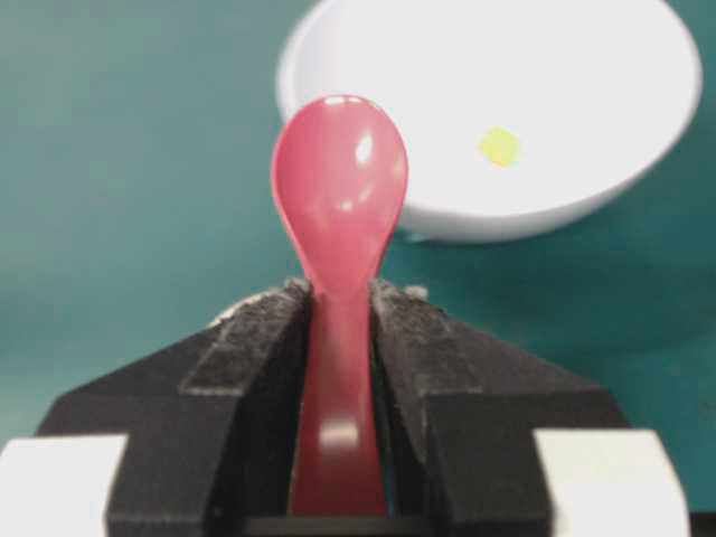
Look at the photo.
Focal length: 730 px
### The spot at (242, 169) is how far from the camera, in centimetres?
Looks like 34.8 centimetres.

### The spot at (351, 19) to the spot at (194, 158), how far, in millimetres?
Around 101 millimetres.

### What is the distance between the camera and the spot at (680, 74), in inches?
Its depth is about 10.7 inches.

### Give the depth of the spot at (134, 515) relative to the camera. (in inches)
Roughly 3.0 inches from the viewpoint.

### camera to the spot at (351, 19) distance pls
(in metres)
Somewhere near 0.349 metres.

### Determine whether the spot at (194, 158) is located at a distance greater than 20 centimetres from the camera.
yes

